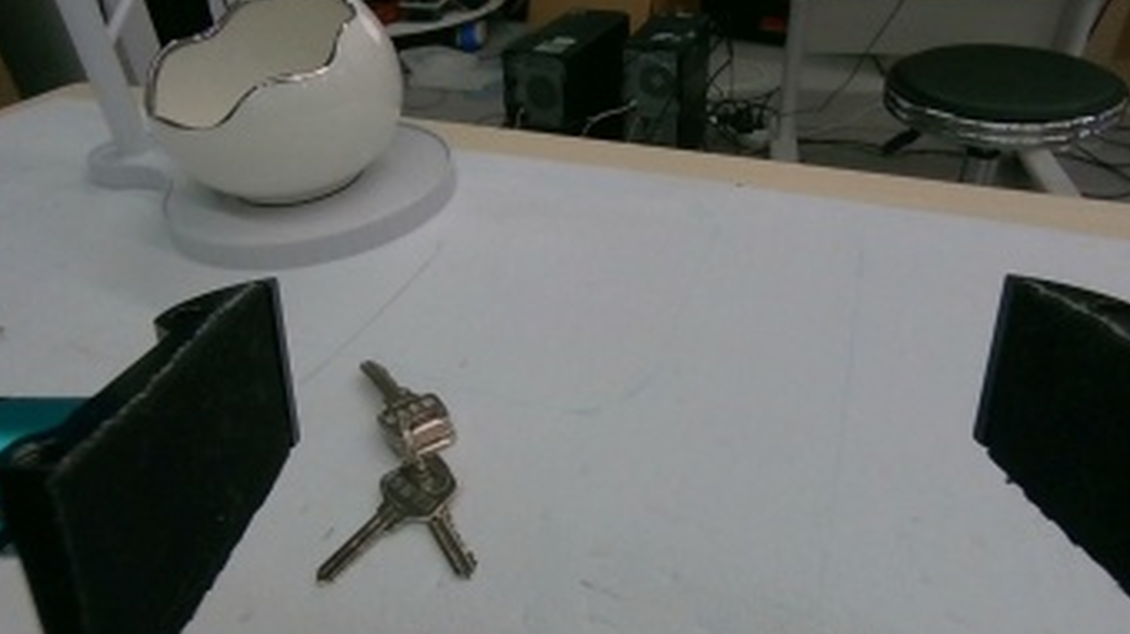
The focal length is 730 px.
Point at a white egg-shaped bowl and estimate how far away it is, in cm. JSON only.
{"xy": [275, 91], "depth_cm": 34.0}
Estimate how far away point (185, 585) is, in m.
0.068
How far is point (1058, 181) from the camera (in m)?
1.455
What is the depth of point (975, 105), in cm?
99.7
